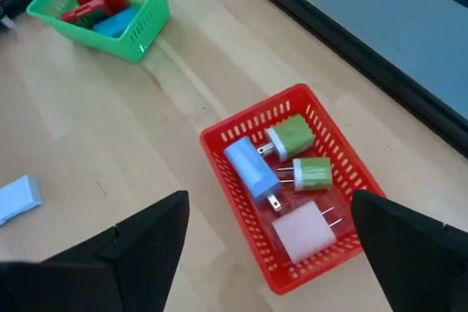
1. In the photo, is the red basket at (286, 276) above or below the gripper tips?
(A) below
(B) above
(A) below
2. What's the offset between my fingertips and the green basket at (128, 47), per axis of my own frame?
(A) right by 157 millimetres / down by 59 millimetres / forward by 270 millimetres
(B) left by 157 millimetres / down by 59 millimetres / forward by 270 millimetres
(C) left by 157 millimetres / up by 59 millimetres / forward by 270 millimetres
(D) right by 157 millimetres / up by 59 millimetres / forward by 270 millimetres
(C) left by 157 millimetres / up by 59 millimetres / forward by 270 millimetres
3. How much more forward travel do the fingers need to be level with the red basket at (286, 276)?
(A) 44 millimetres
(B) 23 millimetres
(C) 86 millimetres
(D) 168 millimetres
(C) 86 millimetres
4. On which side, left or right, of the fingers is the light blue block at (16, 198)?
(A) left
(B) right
(A) left
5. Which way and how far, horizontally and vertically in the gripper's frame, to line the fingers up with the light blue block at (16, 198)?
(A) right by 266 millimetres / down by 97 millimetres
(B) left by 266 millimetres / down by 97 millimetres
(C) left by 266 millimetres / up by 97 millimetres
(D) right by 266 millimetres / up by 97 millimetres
(B) left by 266 millimetres / down by 97 millimetres
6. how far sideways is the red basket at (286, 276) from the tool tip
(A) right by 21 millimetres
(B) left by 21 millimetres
(A) right by 21 millimetres
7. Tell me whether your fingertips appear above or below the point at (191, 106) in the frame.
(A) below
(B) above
(A) below
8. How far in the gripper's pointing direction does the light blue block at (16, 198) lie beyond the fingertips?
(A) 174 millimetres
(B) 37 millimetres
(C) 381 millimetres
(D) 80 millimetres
(A) 174 millimetres
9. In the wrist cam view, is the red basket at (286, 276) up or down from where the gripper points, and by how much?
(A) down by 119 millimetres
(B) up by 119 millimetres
(A) down by 119 millimetres
